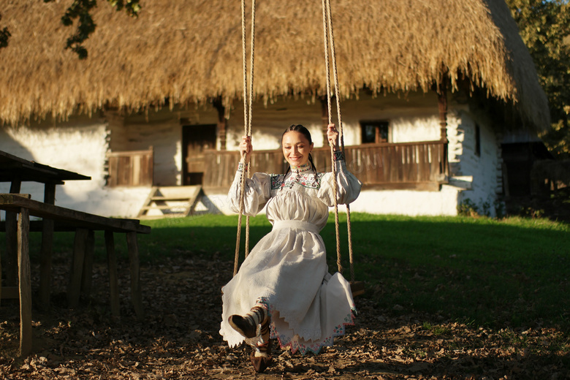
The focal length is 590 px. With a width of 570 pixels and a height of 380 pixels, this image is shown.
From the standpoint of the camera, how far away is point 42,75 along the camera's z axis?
13.1 m

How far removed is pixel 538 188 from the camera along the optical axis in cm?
1482

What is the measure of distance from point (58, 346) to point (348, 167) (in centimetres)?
876

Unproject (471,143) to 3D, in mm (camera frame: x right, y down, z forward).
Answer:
(4196, -1043, 13172)

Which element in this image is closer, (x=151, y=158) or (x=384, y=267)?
(x=384, y=267)

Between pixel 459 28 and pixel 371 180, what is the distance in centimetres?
340

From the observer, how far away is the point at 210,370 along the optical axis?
4059 mm

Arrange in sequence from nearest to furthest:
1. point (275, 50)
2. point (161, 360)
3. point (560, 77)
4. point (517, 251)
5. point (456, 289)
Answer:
point (161, 360), point (456, 289), point (517, 251), point (275, 50), point (560, 77)

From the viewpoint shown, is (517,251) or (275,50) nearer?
(517,251)

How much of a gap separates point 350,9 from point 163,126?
5370 millimetres

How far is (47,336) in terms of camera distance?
4.39m

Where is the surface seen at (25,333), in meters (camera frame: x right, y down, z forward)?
(-1.80, 1.00, 4.07)

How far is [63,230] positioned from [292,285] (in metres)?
3.01

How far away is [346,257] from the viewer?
7516 mm

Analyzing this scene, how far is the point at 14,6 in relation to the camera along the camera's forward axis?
594 inches

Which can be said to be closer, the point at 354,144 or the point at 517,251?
the point at 517,251

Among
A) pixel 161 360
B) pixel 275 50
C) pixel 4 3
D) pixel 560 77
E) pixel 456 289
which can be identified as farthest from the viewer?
pixel 560 77

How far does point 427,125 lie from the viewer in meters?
12.8

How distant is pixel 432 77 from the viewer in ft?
36.7

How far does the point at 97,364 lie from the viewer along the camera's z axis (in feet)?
13.4

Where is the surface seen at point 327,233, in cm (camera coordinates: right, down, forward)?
(65, 66, 888)

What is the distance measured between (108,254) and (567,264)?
558cm

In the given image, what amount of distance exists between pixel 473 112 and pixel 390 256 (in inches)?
285
